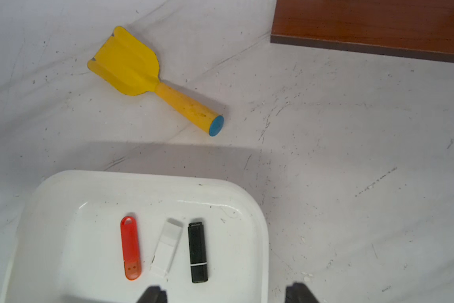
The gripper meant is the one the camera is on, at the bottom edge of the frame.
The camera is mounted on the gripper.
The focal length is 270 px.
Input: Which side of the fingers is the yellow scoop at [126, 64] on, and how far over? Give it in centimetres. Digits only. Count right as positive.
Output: -13.6
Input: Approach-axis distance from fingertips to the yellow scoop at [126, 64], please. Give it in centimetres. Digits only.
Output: 30.9
